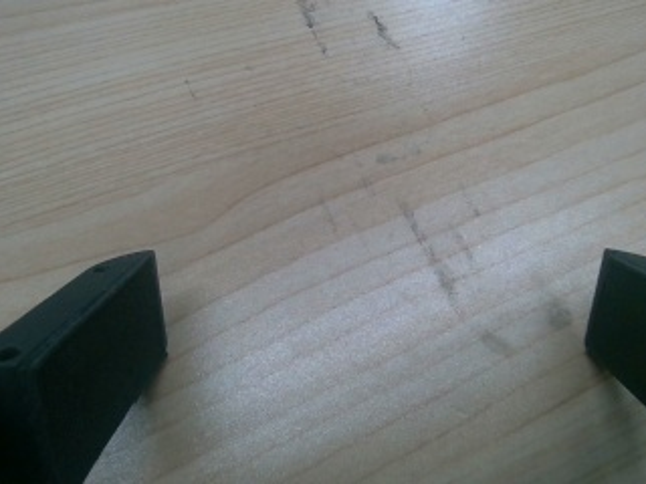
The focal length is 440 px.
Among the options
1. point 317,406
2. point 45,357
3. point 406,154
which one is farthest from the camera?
point 406,154

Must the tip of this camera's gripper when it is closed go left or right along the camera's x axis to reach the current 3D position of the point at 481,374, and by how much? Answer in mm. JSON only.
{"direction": "right", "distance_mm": 25}

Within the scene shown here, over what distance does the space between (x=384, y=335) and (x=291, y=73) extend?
0.288 feet

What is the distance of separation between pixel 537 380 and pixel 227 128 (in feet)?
0.349

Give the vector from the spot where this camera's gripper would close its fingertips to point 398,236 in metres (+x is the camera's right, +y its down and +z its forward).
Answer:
(0.009, -0.009, 0.002)

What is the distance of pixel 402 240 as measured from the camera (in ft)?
0.375

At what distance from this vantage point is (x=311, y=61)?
142 mm

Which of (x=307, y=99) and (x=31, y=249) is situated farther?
(x=307, y=99)

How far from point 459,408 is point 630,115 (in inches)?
4.12

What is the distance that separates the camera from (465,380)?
9.9cm

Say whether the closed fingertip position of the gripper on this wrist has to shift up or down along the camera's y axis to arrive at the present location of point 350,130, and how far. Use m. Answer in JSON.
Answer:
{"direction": "up", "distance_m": 0.041}

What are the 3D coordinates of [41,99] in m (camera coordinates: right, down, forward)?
(-0.087, -0.044, 0.136)

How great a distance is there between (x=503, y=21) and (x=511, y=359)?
116mm

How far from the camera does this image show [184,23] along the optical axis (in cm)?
15.0

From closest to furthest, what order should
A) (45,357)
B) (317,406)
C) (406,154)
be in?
1. (45,357)
2. (317,406)
3. (406,154)

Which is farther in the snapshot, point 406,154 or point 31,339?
point 406,154

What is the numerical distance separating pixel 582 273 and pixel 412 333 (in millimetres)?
47

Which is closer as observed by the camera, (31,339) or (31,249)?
(31,339)

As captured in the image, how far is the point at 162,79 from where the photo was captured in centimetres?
13.9

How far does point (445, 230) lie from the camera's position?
4.55 inches

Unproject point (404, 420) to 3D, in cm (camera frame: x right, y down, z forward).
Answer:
(1.8, 3.9, 9.6)

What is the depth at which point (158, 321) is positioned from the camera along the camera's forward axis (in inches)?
3.36

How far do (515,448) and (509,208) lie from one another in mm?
60

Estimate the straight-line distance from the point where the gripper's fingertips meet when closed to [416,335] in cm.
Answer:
2.1

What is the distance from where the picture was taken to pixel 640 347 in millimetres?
76

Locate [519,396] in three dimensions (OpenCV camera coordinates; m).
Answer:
(0.044, 0.035, 0.097)

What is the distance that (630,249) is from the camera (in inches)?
4.42
